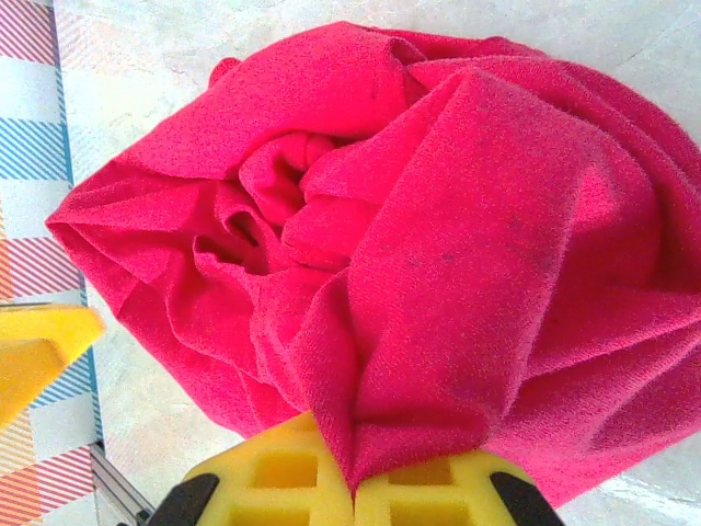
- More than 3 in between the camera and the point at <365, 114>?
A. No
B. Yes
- B. Yes
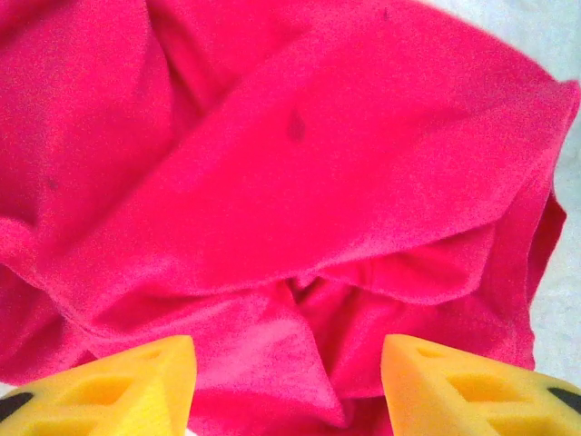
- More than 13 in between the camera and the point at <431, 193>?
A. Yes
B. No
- B. No
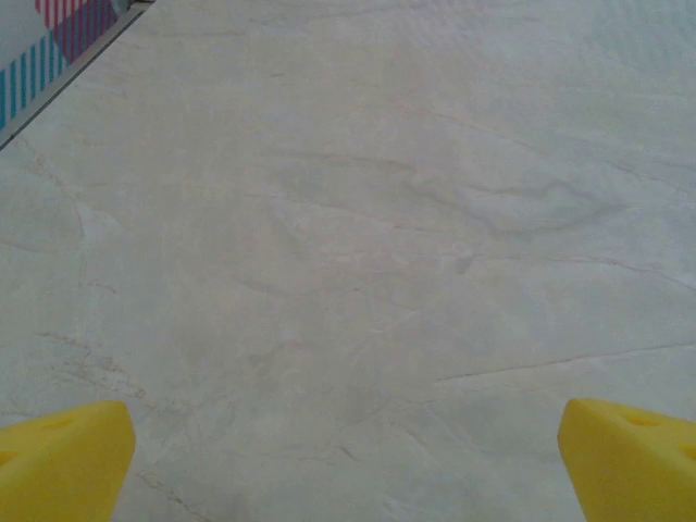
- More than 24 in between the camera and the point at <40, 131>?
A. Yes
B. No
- B. No
